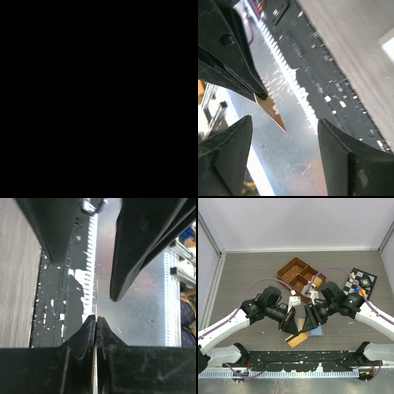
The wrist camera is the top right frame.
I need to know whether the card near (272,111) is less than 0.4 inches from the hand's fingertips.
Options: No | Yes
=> No
